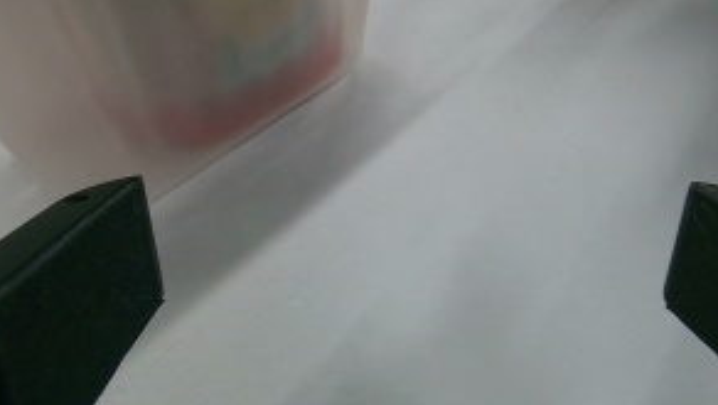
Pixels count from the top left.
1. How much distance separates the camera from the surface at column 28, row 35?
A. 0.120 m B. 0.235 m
A. 0.120 m
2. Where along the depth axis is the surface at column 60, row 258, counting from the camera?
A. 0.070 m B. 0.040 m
A. 0.070 m
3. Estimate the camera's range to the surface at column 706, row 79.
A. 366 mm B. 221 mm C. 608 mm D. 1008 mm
B. 221 mm
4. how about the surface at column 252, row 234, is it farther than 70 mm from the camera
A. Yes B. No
A. Yes
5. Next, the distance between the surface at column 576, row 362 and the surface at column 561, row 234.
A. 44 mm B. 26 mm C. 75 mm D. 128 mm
A. 44 mm
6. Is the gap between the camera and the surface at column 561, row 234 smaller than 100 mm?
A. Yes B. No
B. No
